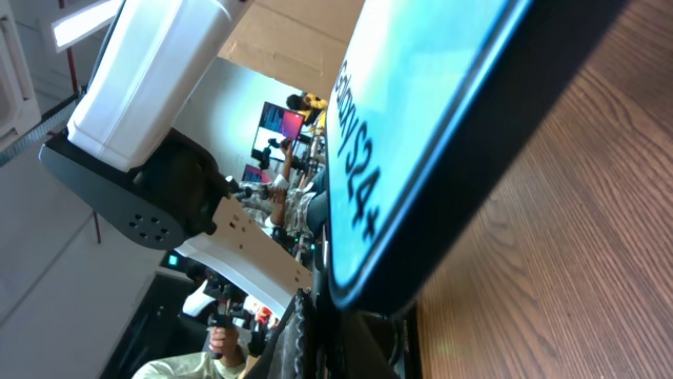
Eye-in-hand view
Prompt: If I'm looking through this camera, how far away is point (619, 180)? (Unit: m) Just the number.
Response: 0.27

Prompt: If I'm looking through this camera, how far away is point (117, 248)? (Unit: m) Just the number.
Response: 3.74

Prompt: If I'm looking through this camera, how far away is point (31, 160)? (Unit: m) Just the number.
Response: 2.95

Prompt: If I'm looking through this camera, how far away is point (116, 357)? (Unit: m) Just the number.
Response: 3.37

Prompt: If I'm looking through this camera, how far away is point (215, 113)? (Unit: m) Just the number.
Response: 3.69

